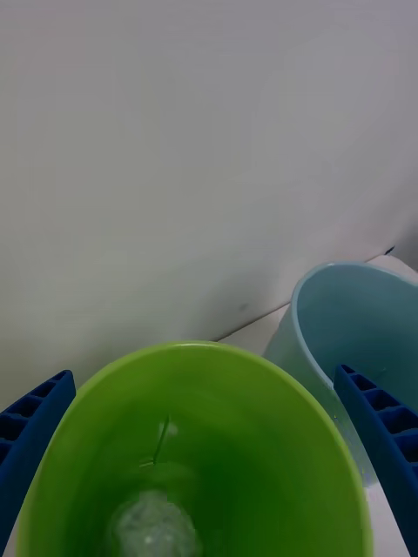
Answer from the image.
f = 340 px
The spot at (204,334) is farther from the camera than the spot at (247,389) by 22.0 centimetres.
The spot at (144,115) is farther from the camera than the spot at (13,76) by 5.0 centimetres.
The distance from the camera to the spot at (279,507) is 23.5 centimetres.
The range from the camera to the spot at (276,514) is 23.8 centimetres.
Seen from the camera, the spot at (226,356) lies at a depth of 22.3 centimetres.
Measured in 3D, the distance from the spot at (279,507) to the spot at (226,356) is 11.6 centimetres.
